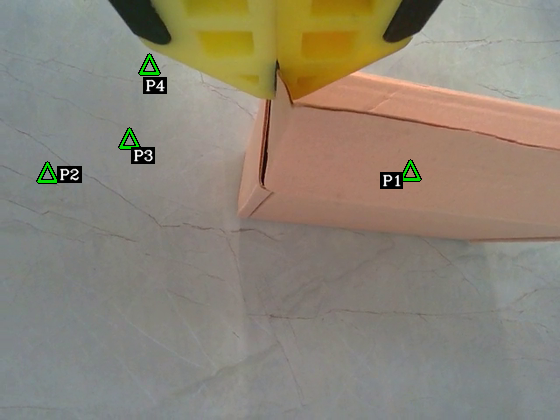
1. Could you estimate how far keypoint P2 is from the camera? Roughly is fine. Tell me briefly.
Roughly 18 centimetres.
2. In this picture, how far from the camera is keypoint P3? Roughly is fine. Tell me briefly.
It's 19 centimetres away.
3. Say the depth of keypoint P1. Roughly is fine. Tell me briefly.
Roughly 13 centimetres.
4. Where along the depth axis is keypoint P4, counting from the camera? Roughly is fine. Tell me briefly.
Keypoint P4 sits about 20 centimetres away.
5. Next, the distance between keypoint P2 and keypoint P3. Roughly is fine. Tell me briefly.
Just about 5 centimetres.
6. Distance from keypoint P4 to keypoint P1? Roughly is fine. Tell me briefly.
About 16 centimetres, straight-line.
